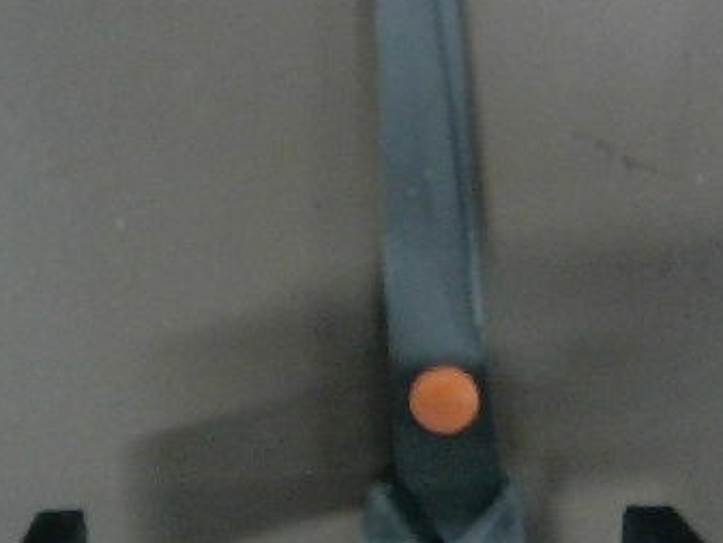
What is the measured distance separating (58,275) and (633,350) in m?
0.09

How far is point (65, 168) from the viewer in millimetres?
144

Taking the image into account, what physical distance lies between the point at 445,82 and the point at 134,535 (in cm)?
8.7

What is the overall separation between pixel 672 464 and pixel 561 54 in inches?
2.68

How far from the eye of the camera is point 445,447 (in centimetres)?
15.6

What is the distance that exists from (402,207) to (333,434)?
38mm

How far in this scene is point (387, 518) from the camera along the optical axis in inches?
6.22

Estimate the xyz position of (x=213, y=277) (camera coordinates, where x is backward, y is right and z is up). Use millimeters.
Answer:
(-150, -22, -1)

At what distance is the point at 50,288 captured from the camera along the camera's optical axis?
0.488ft

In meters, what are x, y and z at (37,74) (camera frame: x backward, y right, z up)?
(-0.141, -0.046, 0.028)

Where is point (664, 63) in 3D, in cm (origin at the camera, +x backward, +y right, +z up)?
(-14.8, 4.3, 3.0)

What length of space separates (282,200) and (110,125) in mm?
27

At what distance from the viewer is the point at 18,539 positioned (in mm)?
159

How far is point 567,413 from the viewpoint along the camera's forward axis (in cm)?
16.1

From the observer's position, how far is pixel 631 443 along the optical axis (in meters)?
0.16

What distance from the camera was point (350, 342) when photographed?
0.15 m

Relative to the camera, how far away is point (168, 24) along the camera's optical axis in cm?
14.0

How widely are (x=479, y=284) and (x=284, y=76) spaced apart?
4.3 cm
